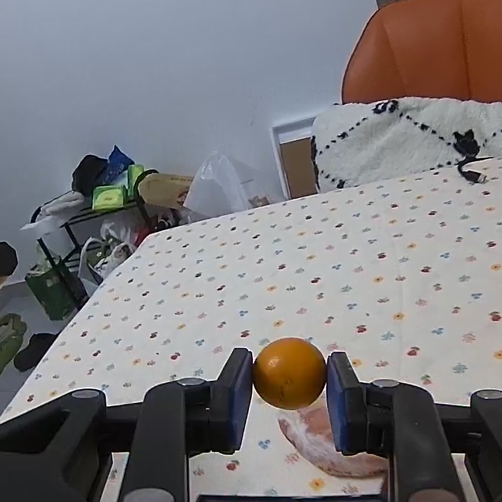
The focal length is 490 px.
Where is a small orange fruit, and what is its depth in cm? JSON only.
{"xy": [287, 368], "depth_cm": 12.5}
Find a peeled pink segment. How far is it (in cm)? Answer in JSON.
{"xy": [306, 427], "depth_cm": 23.5}
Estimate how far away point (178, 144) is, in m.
1.872
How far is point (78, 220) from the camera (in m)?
1.909
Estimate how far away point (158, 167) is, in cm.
193.6
